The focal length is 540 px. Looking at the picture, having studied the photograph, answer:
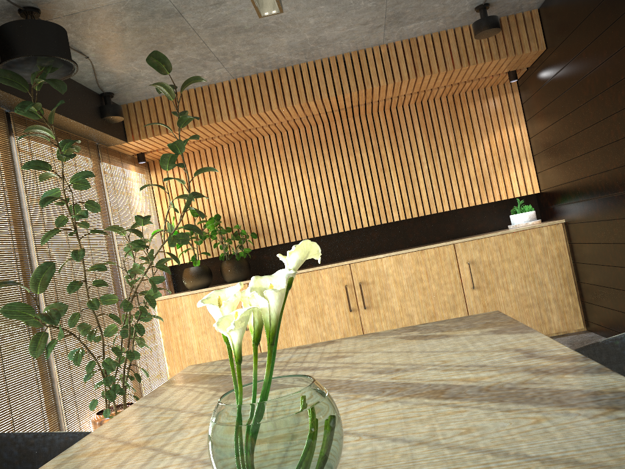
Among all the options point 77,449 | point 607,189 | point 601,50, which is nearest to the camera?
point 77,449

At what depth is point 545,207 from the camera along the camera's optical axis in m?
6.63

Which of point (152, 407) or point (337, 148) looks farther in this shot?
point (337, 148)

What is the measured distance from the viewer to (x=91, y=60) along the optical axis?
4804 mm

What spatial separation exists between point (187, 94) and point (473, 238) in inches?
142

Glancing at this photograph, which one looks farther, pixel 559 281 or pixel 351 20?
pixel 559 281

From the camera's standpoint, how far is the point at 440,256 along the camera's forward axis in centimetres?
624

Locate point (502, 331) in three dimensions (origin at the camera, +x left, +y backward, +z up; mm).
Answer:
(-861, -2458, -439)

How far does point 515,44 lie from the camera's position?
18.6 feet

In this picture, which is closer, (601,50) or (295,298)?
(601,50)

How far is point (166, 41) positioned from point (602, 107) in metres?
3.83

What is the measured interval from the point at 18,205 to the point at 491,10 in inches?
188

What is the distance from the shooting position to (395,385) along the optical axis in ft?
6.24

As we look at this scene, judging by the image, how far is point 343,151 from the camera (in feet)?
22.9

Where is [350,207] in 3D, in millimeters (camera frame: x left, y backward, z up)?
(-490, -6954, 341)

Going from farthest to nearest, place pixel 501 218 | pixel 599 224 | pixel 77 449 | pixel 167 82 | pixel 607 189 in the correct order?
pixel 501 218 → pixel 167 82 → pixel 599 224 → pixel 607 189 → pixel 77 449

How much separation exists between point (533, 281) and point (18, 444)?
533cm

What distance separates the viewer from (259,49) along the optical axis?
530cm

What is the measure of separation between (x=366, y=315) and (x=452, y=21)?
10.9ft

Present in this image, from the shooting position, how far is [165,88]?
14.4ft

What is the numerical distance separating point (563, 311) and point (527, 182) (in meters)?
1.66

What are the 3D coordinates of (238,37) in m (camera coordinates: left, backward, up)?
(0.67, -4.92, 1.79)

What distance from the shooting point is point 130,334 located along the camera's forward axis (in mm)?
5110
